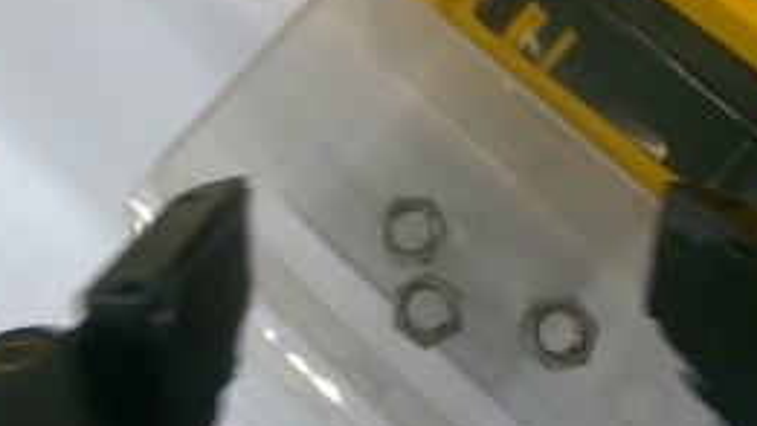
> is the hex nut @ (x=561, y=305) thinner than 1 centimetre across
Nope.
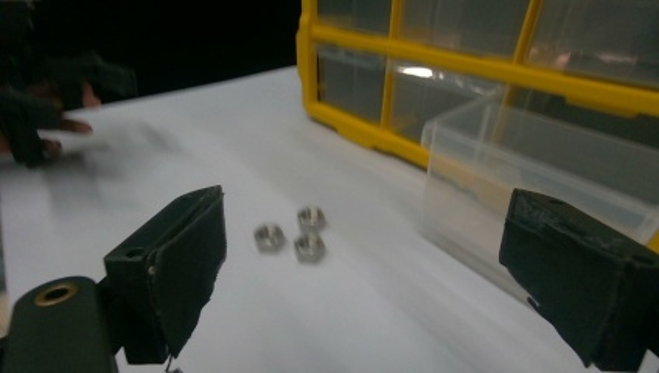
> is the steel nut @ (x=268, y=235) thinner than 0.99 centimetres across
Nope.
